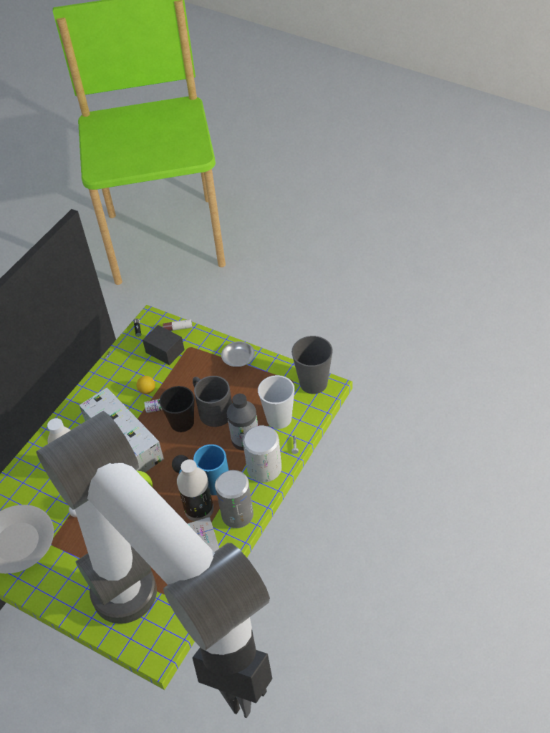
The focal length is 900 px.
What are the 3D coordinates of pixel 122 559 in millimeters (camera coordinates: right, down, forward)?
(-263, 333, 1553)

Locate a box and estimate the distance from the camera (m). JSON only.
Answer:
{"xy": [163, 344], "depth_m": 2.118}

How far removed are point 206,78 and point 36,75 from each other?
812 mm

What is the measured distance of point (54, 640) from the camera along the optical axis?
93.72 inches

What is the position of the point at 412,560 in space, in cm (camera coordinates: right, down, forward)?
(37.8, 53.1, 246.4)

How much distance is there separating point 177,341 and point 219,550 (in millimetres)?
991

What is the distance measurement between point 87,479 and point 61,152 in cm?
287.9

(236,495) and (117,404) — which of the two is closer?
(236,495)

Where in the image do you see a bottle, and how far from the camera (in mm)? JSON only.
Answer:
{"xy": [195, 492], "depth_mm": 1772}

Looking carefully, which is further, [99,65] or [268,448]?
[99,65]

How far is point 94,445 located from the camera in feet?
3.956

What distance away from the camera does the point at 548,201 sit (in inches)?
133.59

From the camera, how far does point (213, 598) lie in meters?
1.141

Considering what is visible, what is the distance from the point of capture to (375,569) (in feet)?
8.050

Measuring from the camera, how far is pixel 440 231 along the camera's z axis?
3.323 meters

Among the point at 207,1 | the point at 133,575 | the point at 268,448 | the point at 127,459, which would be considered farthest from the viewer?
the point at 207,1

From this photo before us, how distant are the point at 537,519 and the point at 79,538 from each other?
132.4cm

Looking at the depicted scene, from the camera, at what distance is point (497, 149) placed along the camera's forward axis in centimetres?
362.0

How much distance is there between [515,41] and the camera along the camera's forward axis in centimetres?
364.3
